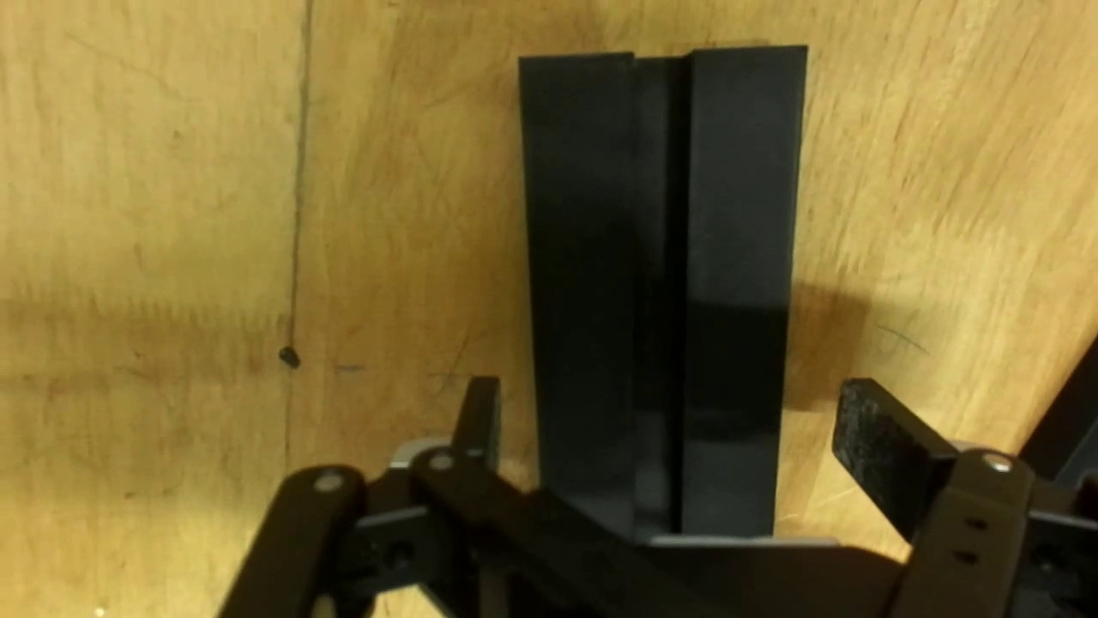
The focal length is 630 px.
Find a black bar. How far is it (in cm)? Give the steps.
Position in the image: (745, 80)
Edge pixels: (686, 289), (790, 291)
Apparent size = sqrt((790 - 686)**2 + (291 - 289)**2) = 104 px
Real size ~ 2.5 cm
Depth = focal length * real size / apparent size = 630 * 2.5 / 104 = 15.1 cm
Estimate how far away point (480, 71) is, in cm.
15.2
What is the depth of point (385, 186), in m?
0.159
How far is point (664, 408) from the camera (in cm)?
17.0
